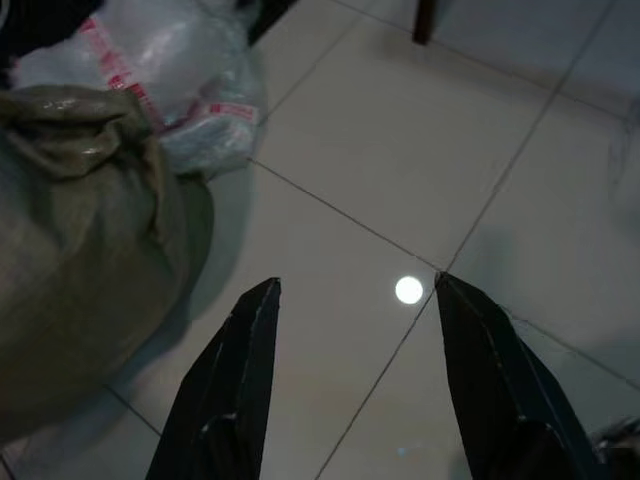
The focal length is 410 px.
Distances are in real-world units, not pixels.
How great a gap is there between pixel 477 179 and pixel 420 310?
0.321 m

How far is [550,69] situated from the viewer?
980 mm

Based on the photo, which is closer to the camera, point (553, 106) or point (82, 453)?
point (82, 453)

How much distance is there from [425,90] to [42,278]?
87.2cm

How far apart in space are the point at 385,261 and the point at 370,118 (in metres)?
0.357

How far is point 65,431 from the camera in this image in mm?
779

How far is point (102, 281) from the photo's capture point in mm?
547

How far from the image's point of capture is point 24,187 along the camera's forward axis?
50.4 centimetres

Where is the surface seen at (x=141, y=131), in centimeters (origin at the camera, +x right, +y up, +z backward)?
(-26.4, 15.7, -58.6)

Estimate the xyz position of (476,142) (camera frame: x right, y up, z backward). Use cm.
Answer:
(34.6, 22.1, -92.4)

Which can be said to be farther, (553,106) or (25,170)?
(553,106)

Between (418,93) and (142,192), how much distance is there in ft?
2.272

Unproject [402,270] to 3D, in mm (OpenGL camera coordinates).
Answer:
(159, -62, -830)

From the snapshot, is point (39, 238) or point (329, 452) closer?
point (39, 238)

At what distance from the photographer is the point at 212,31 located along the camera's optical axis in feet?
2.702

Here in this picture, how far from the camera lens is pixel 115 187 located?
0.563m

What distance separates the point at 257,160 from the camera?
0.950m

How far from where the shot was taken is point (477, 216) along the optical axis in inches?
33.80

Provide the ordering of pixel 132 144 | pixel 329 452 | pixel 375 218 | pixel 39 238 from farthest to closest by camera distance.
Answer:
1. pixel 375 218
2. pixel 329 452
3. pixel 132 144
4. pixel 39 238

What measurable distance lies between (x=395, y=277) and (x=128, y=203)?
50.8 cm

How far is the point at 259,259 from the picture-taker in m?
0.864

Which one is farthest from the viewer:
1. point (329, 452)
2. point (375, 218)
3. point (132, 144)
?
point (375, 218)

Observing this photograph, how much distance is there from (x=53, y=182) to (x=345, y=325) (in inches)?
21.21
